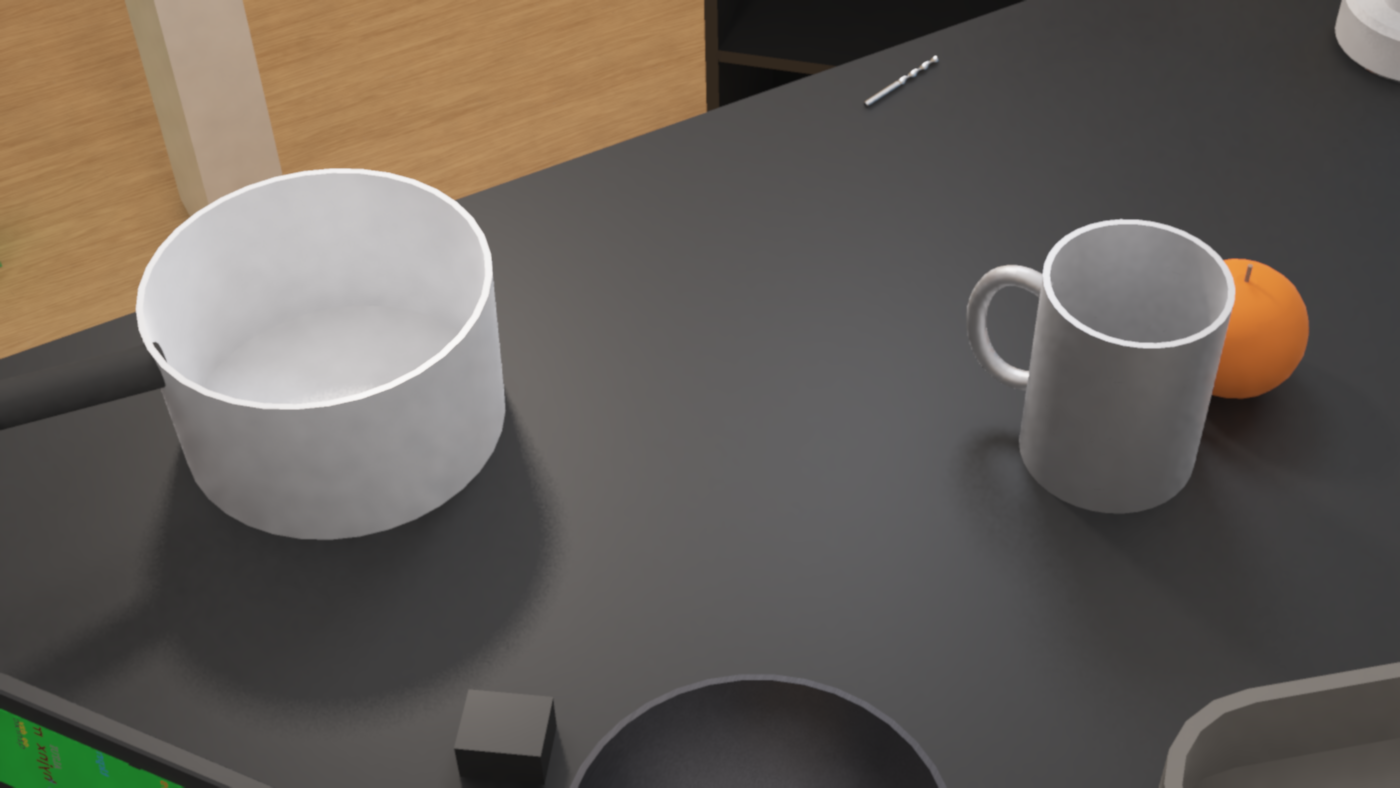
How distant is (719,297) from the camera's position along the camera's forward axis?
1050 millimetres

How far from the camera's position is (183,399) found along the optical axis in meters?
0.89

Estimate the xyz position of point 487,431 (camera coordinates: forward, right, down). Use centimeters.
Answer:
(95.9, -10.6, 1.9)

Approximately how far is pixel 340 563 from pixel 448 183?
172.0cm

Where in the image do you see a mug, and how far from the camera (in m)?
(1109, 390), 0.879 m

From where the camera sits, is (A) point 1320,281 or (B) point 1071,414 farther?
(A) point 1320,281

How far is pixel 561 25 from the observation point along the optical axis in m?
2.85

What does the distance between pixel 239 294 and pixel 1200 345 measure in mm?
489

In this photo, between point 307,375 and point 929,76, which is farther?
point 929,76

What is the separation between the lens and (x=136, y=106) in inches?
107.55

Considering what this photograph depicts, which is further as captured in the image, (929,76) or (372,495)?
(929,76)

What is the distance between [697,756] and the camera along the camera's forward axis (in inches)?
32.32

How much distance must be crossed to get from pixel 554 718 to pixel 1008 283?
0.974 ft

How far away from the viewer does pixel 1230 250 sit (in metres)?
1.07

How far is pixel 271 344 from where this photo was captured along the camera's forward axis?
1.03m

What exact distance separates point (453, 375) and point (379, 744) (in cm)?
17.4

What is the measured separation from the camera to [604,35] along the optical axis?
9.274ft

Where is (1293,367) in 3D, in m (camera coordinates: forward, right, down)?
(0.961, 0.297, -0.013)
